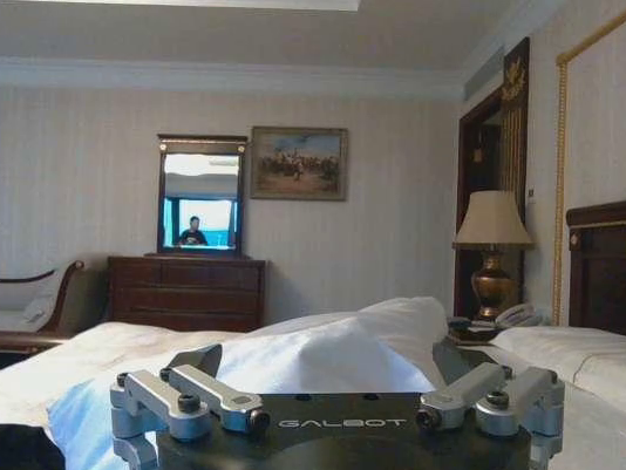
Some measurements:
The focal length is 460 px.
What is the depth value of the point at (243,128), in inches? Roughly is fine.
152 in.
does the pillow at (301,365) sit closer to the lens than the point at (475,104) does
Yep.
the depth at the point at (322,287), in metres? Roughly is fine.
3.83 m.
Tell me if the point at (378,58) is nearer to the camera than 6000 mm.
Yep.
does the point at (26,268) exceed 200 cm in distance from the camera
Yep.
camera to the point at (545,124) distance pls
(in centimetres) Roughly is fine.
251 cm.
